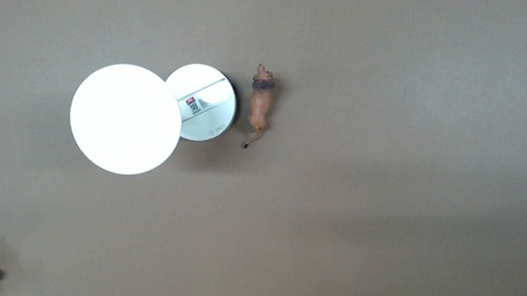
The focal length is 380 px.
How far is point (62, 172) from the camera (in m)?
0.637
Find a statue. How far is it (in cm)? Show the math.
Position in the image: (261, 107)
Endpoints: (256, 140), (266, 69)
Size in pixels = sqrt((266 - 256)^2 + (140 - 69)^2) = 72 px
True size: about 11.6 cm
Distance from the camera = focal length * true size / size in pixels = 380 * 11.6 / 72 = 61.2 cm
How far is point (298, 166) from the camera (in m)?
0.627
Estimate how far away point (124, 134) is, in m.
0.401
